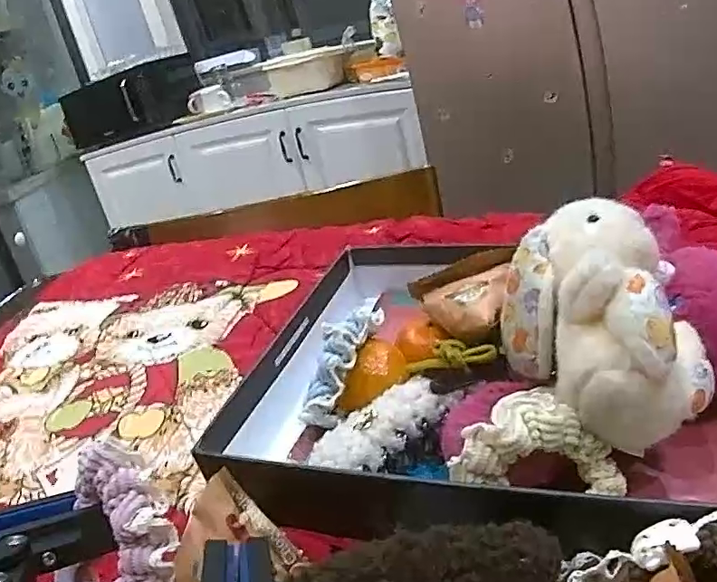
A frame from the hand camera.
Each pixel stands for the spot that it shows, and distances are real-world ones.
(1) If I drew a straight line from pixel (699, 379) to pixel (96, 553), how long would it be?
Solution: 22.3 cm
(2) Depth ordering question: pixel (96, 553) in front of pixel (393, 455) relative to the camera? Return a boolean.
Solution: True
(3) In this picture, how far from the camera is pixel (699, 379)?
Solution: 17.8 cm
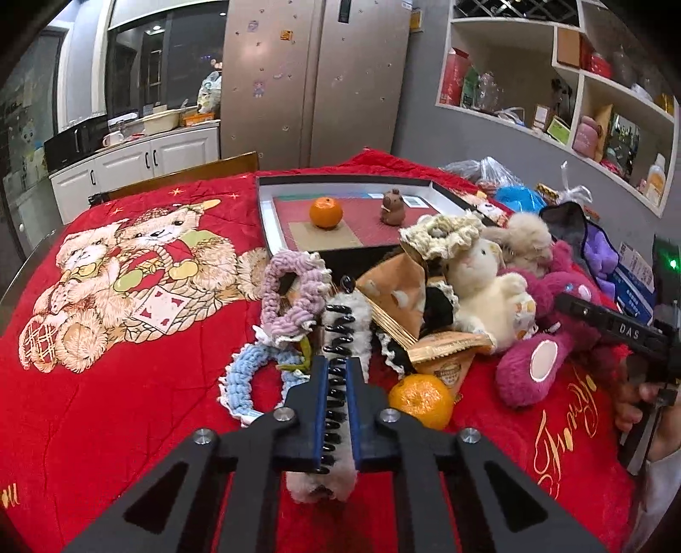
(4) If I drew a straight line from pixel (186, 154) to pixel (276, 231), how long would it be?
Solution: 147.6 cm
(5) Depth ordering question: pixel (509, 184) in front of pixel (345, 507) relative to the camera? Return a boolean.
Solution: False
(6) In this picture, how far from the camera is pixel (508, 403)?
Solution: 14.5 cm
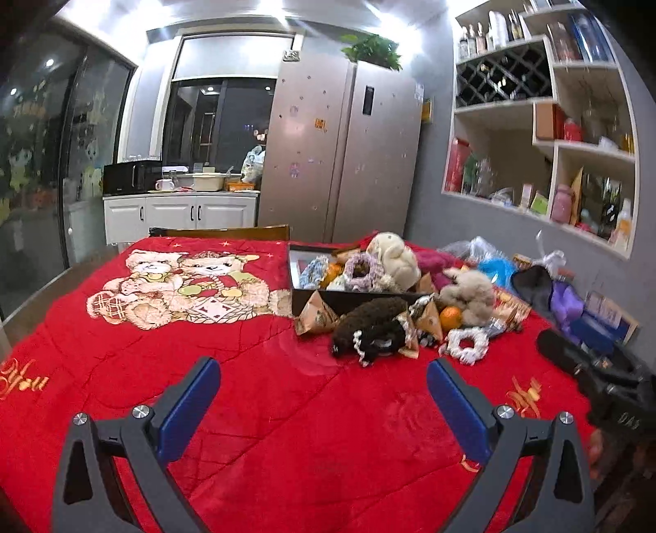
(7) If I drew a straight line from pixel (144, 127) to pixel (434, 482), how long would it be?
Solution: 264.8 cm
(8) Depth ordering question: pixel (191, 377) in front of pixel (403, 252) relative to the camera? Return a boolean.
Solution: True
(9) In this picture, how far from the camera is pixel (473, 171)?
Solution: 101.7 cm
